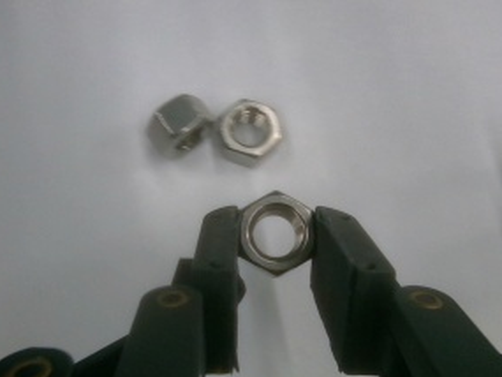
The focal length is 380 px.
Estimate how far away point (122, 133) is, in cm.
14.3
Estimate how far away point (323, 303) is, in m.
0.09
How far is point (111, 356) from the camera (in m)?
0.07
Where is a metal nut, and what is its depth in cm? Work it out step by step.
Pixel: (275, 205)
Endpoints: (276, 192), (276, 273)
Apparent size = 273 − 192 = 81 px
Actual size ≈ 2.1 cm
Distance from the camera = focal length × actual size / apparent size = 380 × 2.1 / 81 = 9.9 cm
